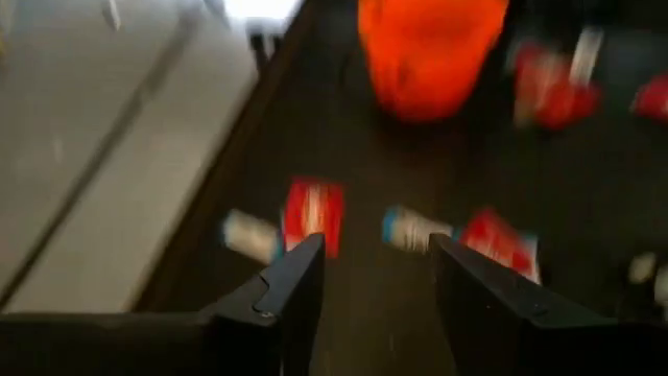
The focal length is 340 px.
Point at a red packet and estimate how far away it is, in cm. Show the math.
Location: (314, 207)
Endpoints: (284, 214), (340, 221)
Span in the image = sqrt((340 - 284)**2 + (221 - 214)**2) = 56 px
Real span ~ 7.7 cm
Depth = focal length * real span / span in the image = 340 * 7.7 / 56 = 46.8 cm
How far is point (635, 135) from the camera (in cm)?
44.6
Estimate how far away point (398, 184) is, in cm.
46.0
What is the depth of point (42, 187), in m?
1.660
